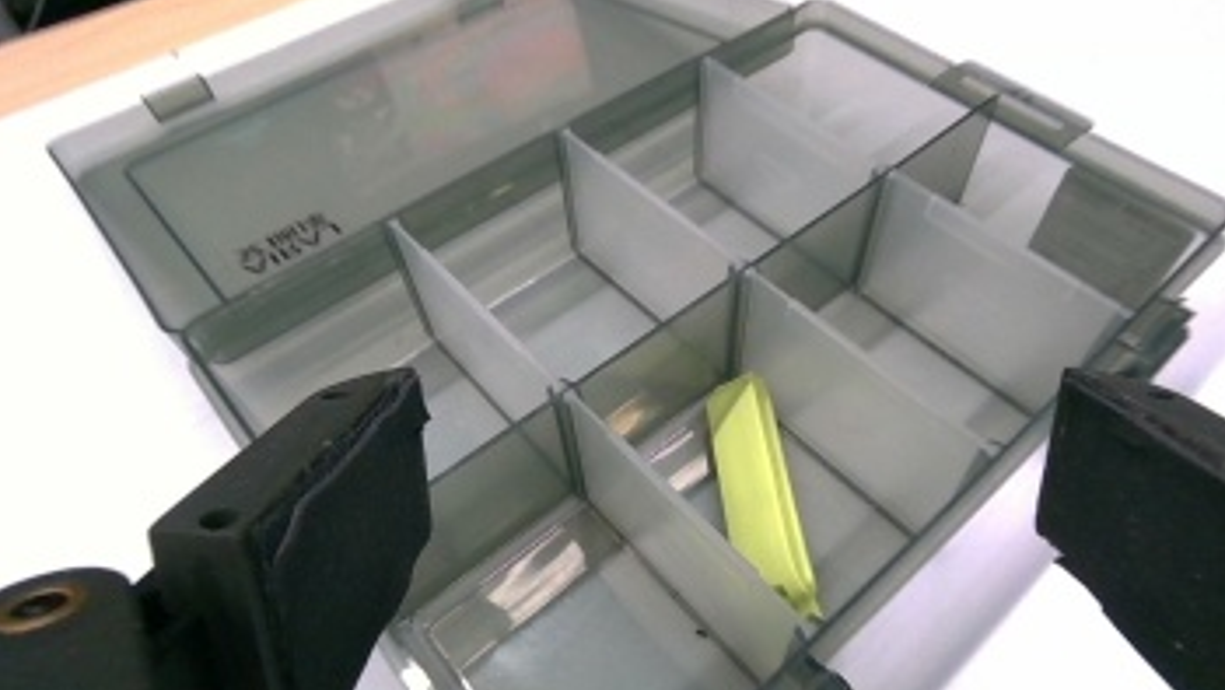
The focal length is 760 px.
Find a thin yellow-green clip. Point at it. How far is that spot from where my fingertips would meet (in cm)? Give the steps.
Where the fingertips would meet: pixel (747, 457), depth ≈ 11.4 cm
Thin yellow-green clip: pixel (761, 520), depth ≈ 16.4 cm
Forward = object depth − fingertip depth = 16.4 − 11.4 = 5.0 cm
Right of the fingertips ≈ 0.7 cm
Down from the fingertips ≈ 1.7 cm
Total distance = √(forward² + right² + down²) = √(5.0² + 0.7² + 1.7²) = 5.3 cm
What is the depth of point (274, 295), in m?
0.163
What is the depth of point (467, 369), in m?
0.191
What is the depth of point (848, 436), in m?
0.168
